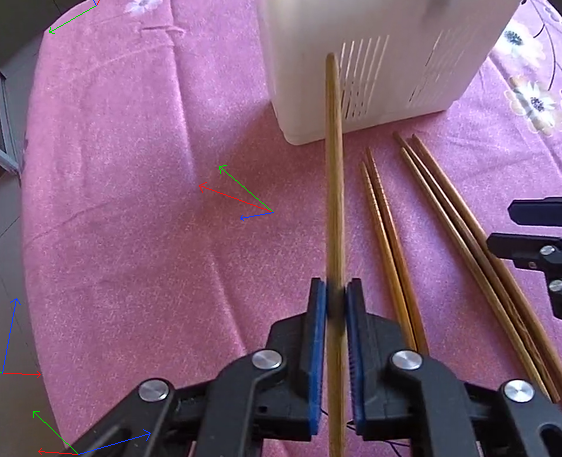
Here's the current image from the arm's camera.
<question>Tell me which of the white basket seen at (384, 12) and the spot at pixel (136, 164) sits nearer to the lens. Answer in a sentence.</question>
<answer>The white basket seen at (384, 12) sits closer.</answer>
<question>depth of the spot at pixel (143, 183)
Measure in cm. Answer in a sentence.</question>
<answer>The spot at pixel (143, 183) sits about 23.8 centimeters away.</answer>
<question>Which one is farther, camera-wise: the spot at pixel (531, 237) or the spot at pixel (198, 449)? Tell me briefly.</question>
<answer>The spot at pixel (531, 237), I'd say.</answer>
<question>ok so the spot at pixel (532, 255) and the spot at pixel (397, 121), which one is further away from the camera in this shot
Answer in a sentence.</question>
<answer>I think the spot at pixel (397, 121).</answer>
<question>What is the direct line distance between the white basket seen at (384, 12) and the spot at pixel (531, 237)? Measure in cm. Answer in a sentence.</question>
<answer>I'd say 14.2 centimeters.</answer>
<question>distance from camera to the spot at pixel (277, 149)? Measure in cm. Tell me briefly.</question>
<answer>23.9 centimeters, roughly.</answer>
